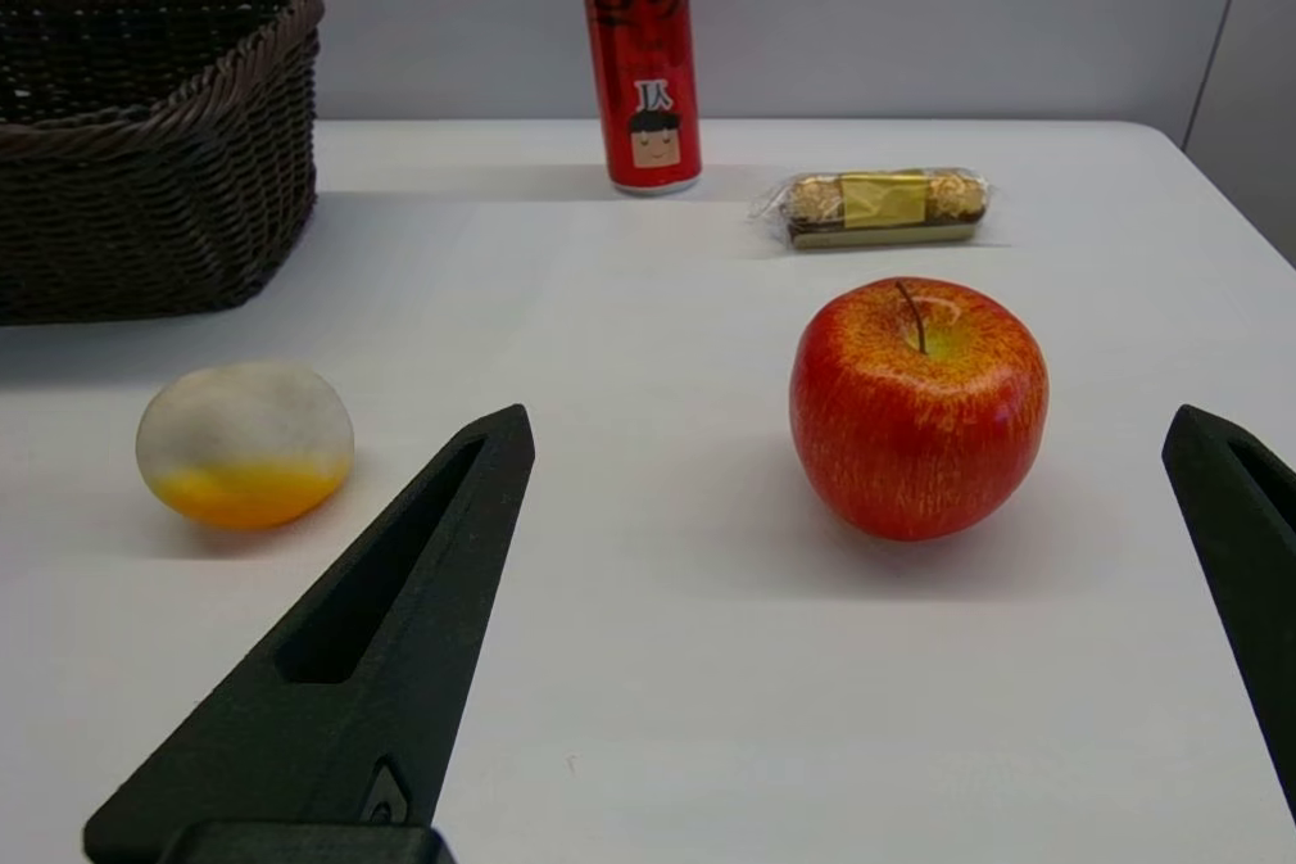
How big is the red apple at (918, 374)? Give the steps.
Physical size ≈ 8.4 cm
Endpoints: (918, 279), (918, 541)
Apparent size = 541 - 279 = 262 px
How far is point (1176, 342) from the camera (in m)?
0.377
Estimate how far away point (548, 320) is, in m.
0.406
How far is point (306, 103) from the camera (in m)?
0.437
